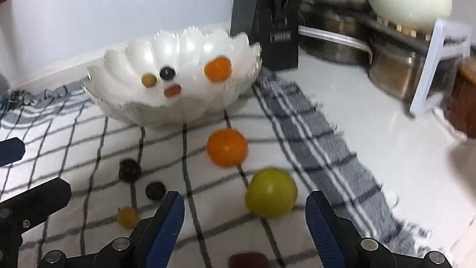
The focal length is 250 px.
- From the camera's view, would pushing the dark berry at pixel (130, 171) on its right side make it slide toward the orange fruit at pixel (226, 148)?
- No.
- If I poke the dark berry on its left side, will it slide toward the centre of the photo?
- Yes.
